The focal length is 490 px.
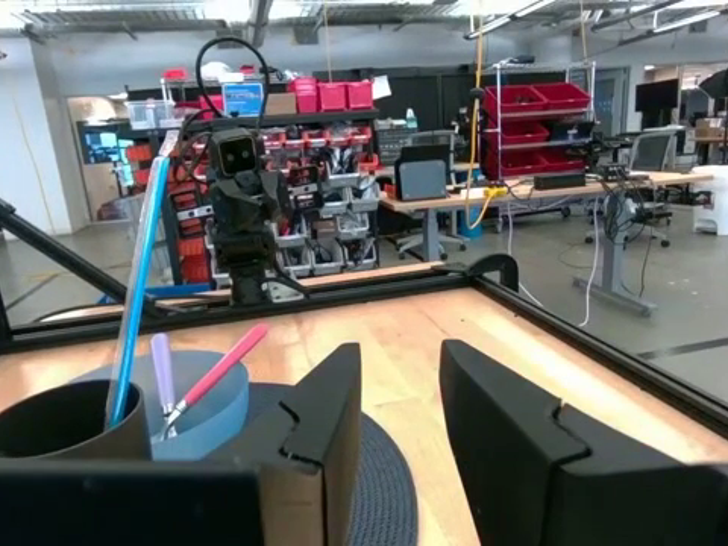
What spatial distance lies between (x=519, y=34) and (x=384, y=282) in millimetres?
5359

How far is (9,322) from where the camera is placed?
2.408ft

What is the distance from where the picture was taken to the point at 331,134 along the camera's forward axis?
2.351 m

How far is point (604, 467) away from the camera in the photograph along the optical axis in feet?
0.182

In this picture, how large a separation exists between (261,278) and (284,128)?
1.689m

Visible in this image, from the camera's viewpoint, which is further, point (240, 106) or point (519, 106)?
point (519, 106)

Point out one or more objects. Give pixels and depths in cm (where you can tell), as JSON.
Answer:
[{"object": "lilac handle", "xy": [163, 372], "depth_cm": 44.3}, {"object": "bowl", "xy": [220, 410]}, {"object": "pink fork", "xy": [216, 369], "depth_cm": 43.0}]

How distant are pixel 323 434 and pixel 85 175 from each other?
5.930 metres

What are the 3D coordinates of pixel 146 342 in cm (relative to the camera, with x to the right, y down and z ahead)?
(-31.0, 9.8, 68.8)

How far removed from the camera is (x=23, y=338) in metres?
0.682

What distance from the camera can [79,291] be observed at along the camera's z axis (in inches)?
138.31

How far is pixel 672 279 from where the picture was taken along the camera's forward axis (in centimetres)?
331.0

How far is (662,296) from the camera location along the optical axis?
3047mm

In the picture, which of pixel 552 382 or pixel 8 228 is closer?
pixel 552 382

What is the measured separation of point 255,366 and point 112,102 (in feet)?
17.911

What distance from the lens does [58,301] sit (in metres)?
3.350

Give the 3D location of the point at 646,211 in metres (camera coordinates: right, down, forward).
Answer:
(2.283, -0.495, 4.011)

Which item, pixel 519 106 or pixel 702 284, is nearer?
pixel 702 284
